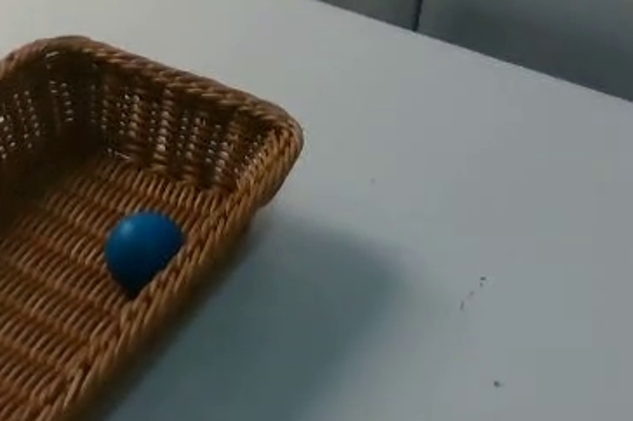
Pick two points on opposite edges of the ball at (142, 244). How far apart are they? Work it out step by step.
Actual span ≈ 4.3 cm
Edges: (111, 276), (169, 218)
Span in pixels = √((169 − 111)² + (276 − 218)²) = 82 px
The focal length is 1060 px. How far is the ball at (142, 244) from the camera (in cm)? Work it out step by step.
Depth = focal length × actual span / span in pixels = 1060 × 4.3 / 82 = 55.6 cm
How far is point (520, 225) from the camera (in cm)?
63.6
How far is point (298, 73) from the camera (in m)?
0.75
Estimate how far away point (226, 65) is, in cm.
75.9
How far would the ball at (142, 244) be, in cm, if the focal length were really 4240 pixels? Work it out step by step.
Depth = focal length × actual span / span in pixels = 4240 × 4.3 / 82 = 222.3 cm
